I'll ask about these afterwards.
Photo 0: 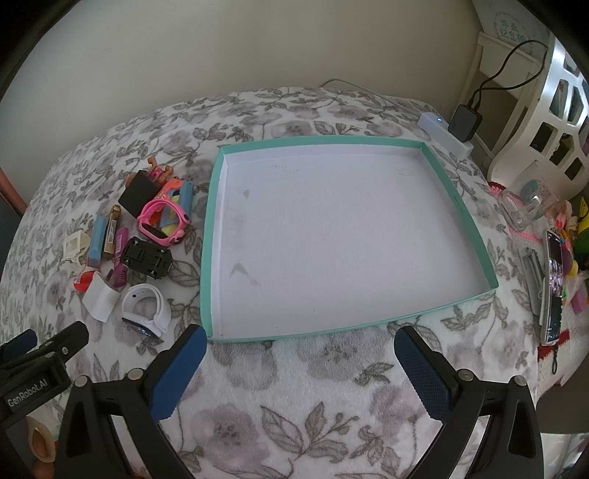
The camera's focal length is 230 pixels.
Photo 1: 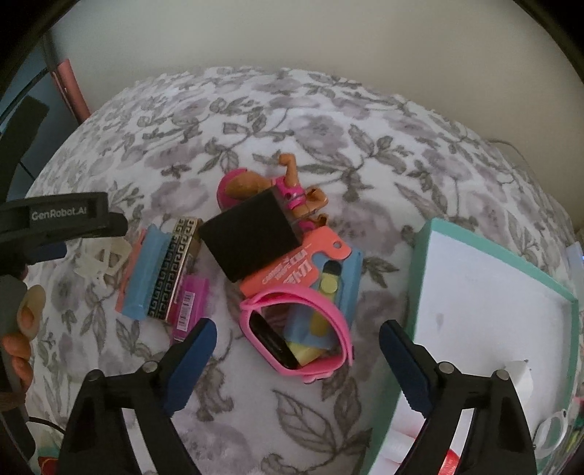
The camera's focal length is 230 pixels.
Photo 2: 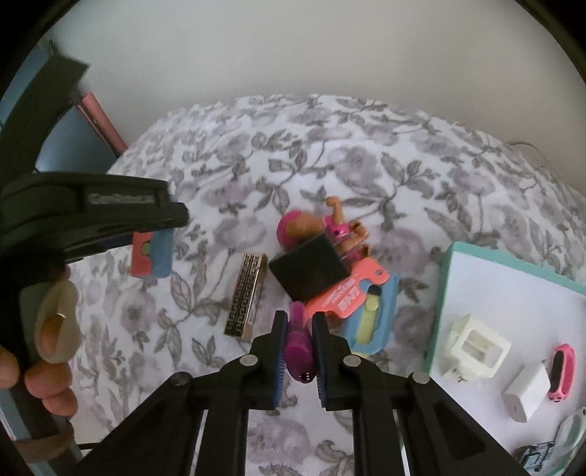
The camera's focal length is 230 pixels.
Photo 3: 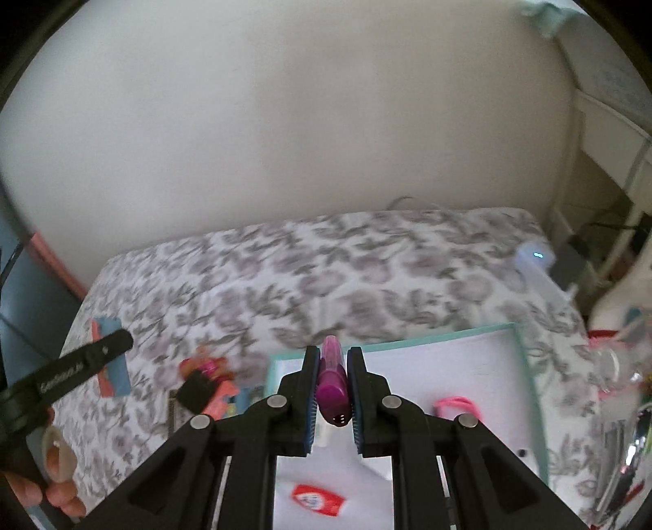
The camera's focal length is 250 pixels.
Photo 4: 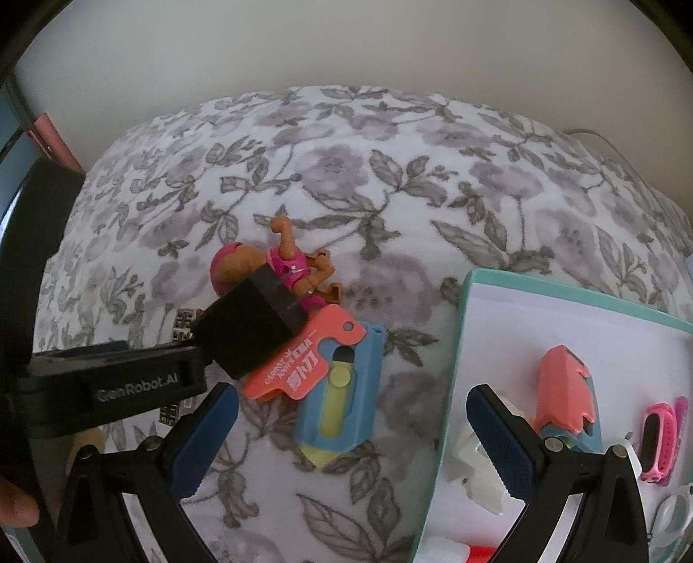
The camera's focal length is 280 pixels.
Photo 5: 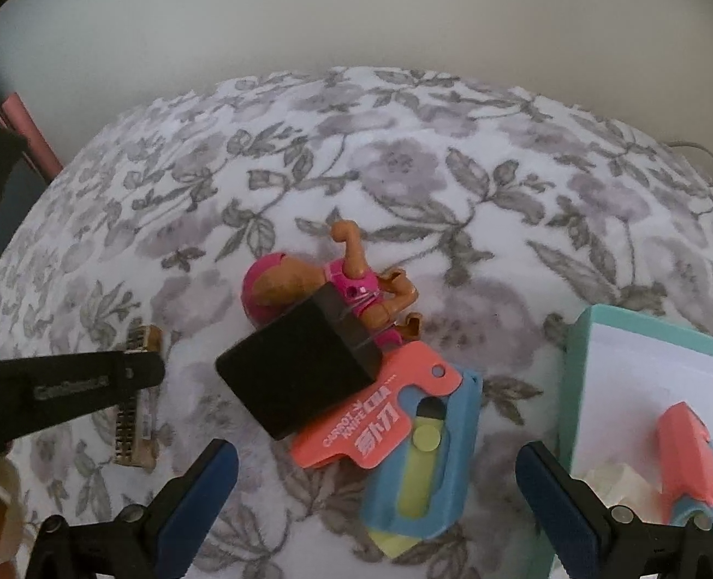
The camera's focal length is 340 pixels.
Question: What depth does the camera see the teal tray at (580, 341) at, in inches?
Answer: ~4.5 inches

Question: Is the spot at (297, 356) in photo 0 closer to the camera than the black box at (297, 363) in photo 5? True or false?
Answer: false

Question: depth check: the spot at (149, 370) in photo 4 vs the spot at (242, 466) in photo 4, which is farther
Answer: the spot at (242, 466) in photo 4

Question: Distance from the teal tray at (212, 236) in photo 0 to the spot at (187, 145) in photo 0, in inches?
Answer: ~8.6 inches

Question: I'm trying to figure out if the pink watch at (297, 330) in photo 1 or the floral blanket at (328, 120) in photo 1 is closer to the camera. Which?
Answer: the pink watch

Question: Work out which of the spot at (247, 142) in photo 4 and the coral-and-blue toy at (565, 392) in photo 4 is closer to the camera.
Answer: the coral-and-blue toy at (565, 392) in photo 4

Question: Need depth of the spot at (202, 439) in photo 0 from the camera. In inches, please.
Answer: ~5.5 inches

